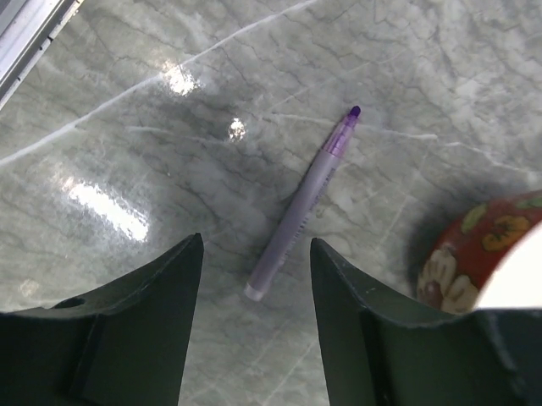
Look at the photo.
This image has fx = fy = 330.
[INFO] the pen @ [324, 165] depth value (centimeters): 16.3
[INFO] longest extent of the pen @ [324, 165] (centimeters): 11.0
